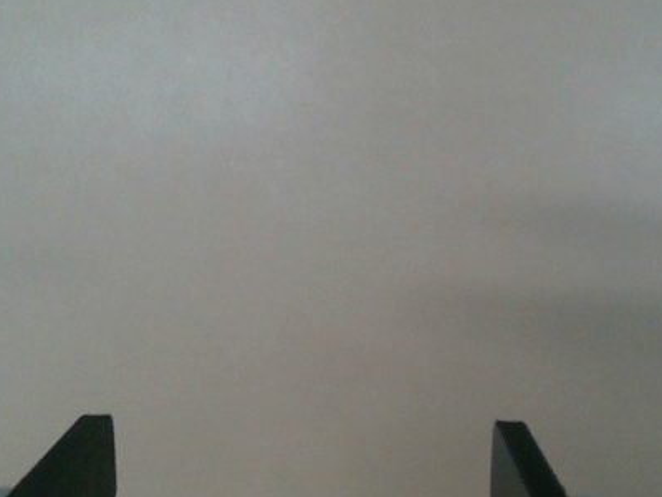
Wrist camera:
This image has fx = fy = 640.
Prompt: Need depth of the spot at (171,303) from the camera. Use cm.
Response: Approx. 60.3 centimeters

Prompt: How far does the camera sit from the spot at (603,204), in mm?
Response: Approx. 557 millimeters

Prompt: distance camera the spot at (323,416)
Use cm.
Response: Approx. 60.9 centimeters

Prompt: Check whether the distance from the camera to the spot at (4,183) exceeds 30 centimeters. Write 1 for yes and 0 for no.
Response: 1

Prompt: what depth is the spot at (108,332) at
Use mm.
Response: Approx. 613 millimeters

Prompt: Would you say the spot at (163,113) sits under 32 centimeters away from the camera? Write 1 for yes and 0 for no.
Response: 0

